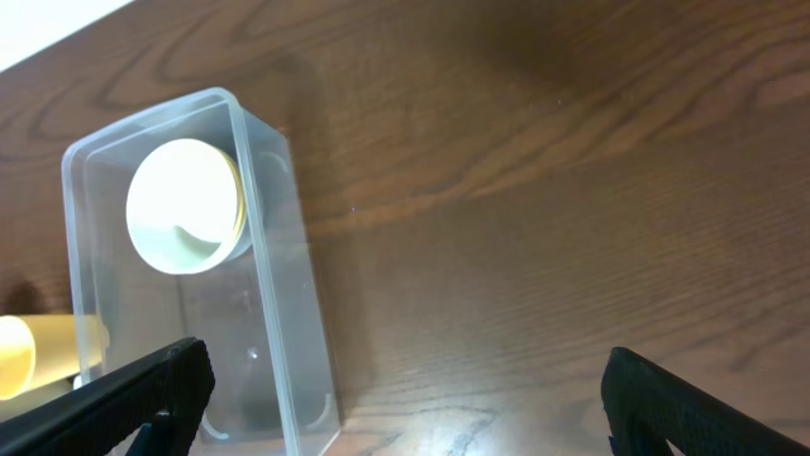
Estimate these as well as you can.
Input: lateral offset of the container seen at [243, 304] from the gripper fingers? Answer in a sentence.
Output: I need to move sideways to line up with the container seen at [243, 304], and the move is 0.159m to the left.
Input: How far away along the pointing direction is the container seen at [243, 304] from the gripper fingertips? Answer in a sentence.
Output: The approach depth from the fingertips to the container seen at [243, 304] is about 0.266m.
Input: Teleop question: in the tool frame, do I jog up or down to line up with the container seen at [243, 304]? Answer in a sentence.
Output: In the gripper frame, pointing straight at the container seen at [243, 304] requires the gripper to move down.
